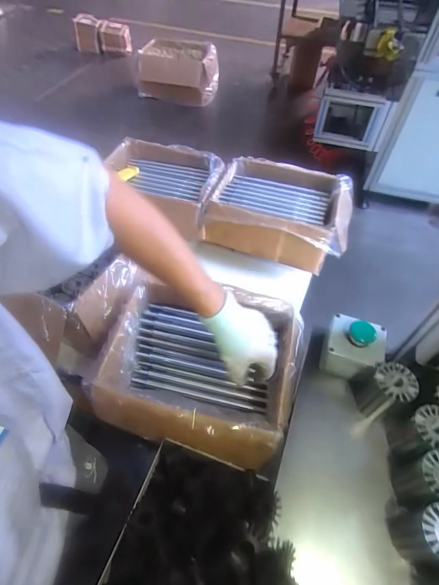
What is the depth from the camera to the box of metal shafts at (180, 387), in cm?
56.7
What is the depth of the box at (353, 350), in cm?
51.5
